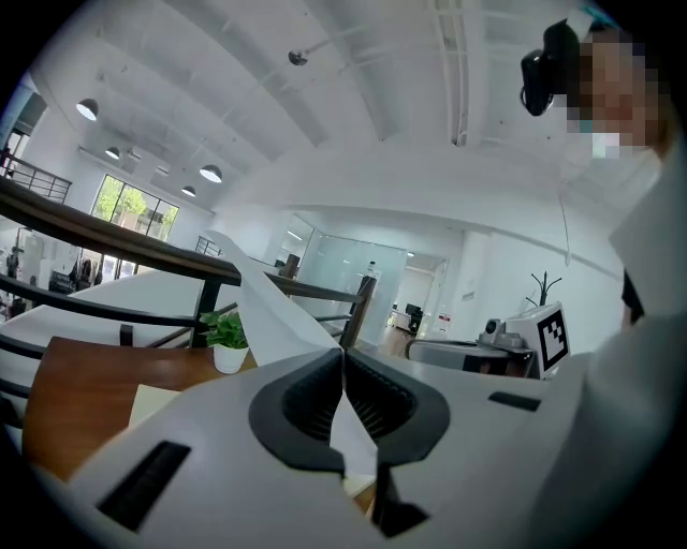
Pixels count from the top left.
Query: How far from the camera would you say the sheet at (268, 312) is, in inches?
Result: 4.8 inches
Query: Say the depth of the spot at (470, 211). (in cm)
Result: 146.7 centimetres
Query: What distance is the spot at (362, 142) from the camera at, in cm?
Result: 244.2 centimetres
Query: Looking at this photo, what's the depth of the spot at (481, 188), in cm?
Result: 145.7 centimetres
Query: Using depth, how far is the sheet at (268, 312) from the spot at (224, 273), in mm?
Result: 481 millimetres
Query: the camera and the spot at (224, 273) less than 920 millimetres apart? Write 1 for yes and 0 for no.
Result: 1
